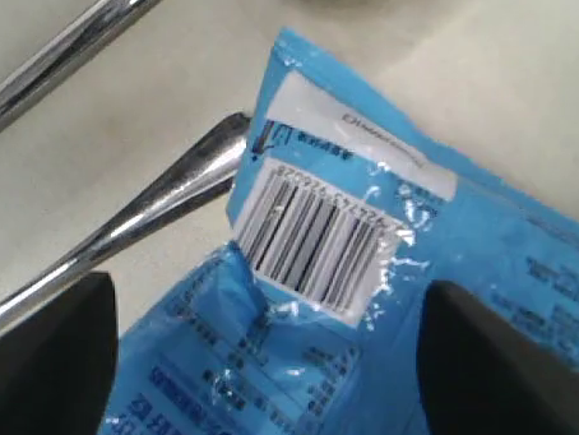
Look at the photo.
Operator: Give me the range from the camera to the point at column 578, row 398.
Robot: The depth is 82 mm.
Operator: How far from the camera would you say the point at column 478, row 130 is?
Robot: Close to 177 mm.
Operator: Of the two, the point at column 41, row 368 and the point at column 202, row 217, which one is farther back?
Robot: The point at column 202, row 217 is farther.
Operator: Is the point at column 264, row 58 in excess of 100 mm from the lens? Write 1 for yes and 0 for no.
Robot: 1
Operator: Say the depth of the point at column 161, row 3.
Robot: The camera is 186 mm from the point at column 161, row 3.
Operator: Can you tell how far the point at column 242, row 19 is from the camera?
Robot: Maybe 183 mm.
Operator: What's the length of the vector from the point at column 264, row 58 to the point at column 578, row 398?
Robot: approx 129 mm
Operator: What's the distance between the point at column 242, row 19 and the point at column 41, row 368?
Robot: approx 128 mm
